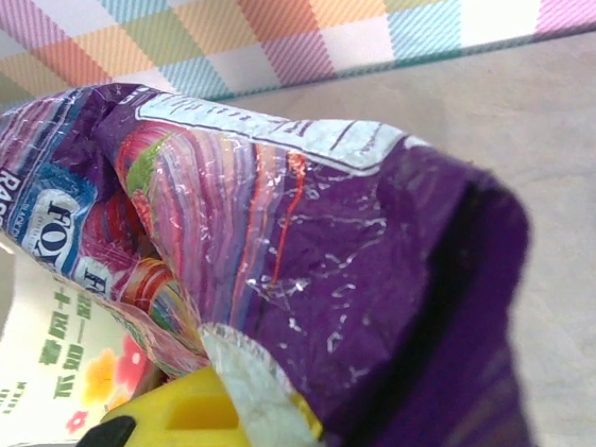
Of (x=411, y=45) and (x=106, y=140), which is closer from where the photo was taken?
(x=106, y=140)

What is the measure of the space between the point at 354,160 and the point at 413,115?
0.517 metres

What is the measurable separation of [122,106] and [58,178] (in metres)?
0.021

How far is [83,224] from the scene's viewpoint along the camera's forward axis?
0.294 ft

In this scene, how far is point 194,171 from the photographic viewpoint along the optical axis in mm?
72

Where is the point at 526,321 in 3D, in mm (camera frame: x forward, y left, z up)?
(421, -226, -97)

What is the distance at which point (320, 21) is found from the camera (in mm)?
538

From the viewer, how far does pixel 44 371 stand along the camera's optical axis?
12.83 inches

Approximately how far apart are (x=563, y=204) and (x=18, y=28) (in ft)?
2.426

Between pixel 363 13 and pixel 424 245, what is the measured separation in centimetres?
54.0

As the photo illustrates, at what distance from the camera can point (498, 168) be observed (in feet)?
1.593

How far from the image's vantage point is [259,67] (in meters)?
0.620

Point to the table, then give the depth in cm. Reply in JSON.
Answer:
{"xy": [576, 191], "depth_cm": 45.0}

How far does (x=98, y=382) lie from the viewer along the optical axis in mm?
386

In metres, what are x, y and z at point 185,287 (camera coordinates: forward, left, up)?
(0.067, 0.018, -0.010)

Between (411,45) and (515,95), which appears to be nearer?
(515,95)

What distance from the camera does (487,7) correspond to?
0.505m

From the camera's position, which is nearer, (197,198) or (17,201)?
(197,198)
